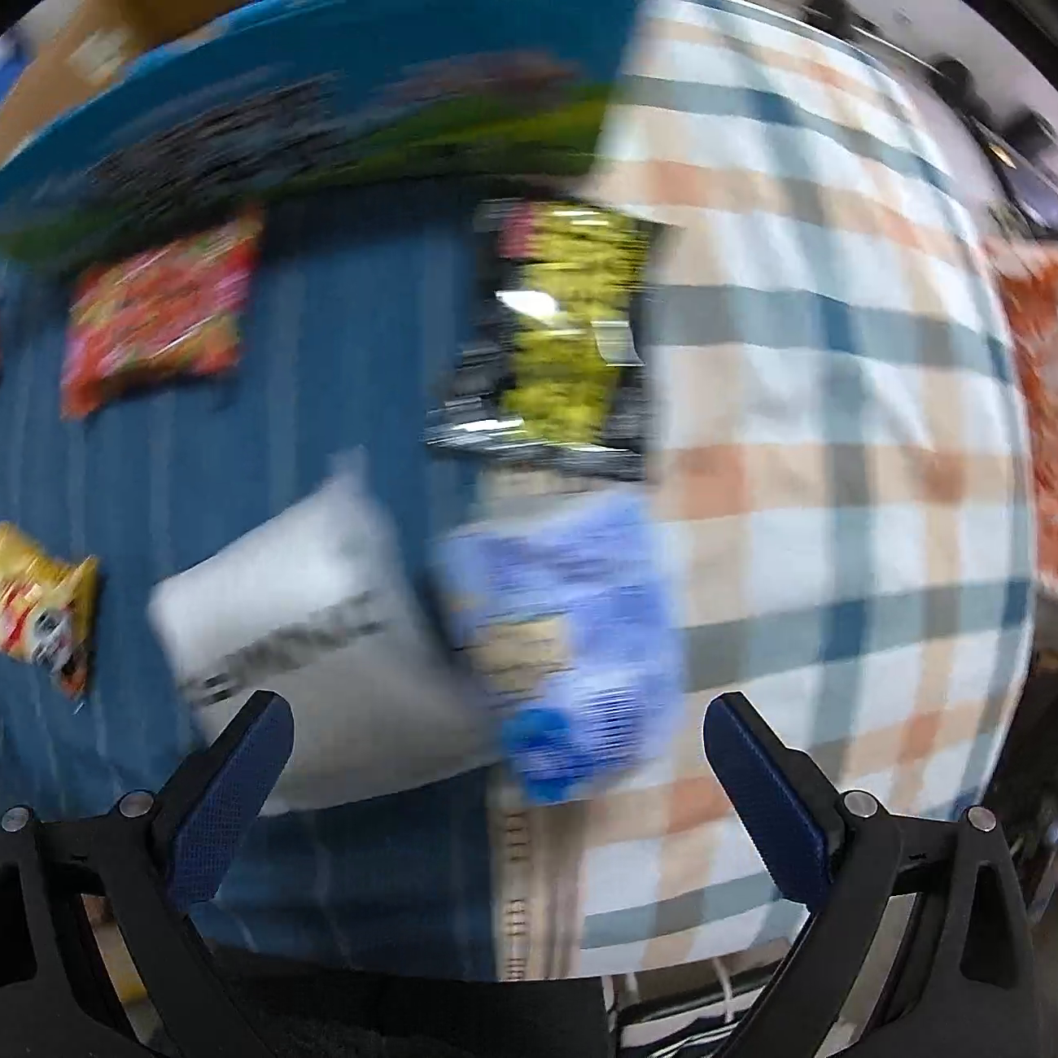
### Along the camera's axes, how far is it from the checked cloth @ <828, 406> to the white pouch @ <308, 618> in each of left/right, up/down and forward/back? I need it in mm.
left by 195 mm, down by 81 mm and back by 41 mm

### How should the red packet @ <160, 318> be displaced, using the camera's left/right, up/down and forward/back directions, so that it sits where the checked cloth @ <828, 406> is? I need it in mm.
right by 289 mm, down by 40 mm and forward by 9 mm

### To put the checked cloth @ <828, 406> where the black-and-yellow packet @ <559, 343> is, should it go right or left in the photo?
left

